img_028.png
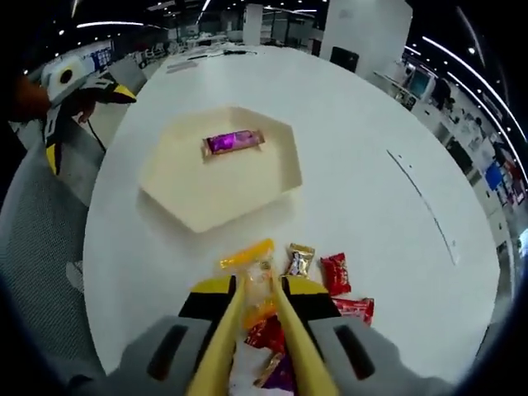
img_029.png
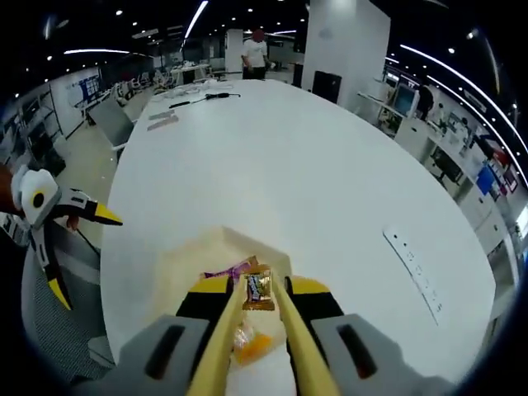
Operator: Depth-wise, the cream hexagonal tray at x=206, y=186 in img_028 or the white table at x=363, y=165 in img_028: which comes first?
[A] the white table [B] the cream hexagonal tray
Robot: B
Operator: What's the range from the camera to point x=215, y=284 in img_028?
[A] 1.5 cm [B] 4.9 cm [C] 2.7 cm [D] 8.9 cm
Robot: D
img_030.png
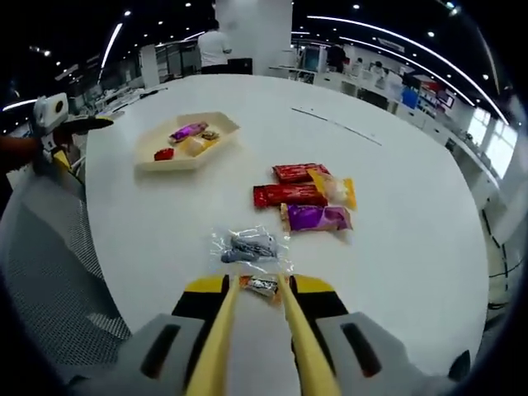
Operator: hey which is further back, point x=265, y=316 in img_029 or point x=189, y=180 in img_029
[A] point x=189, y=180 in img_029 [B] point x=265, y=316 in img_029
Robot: A
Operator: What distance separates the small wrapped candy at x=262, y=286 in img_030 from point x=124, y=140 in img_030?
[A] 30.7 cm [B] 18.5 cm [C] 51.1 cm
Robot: C
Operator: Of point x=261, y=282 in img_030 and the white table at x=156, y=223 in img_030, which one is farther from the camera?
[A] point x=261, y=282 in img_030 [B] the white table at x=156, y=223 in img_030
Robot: B
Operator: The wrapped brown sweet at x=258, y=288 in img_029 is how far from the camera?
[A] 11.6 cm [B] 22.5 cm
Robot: A
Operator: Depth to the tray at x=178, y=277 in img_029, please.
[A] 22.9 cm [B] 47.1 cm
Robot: A
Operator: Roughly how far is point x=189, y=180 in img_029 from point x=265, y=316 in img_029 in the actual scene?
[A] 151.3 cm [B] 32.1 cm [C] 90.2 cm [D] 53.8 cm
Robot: B
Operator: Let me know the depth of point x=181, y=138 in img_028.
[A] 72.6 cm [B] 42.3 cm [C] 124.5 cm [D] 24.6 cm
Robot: D
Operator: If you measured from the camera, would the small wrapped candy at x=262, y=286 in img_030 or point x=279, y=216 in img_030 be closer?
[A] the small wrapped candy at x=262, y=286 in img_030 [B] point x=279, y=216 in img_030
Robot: A
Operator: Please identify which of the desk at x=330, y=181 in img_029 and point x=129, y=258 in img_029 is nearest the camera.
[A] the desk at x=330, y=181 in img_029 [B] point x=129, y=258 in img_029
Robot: B
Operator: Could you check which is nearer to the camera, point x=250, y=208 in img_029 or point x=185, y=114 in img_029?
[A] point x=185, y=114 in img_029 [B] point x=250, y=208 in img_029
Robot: B
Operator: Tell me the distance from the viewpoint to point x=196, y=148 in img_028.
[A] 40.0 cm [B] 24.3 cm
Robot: B
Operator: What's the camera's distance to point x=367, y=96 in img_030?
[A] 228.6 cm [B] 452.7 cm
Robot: A
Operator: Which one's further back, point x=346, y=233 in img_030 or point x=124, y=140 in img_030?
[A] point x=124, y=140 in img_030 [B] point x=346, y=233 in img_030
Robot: A
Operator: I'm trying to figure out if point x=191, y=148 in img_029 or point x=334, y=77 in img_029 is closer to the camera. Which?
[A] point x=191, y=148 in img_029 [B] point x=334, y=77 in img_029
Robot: A
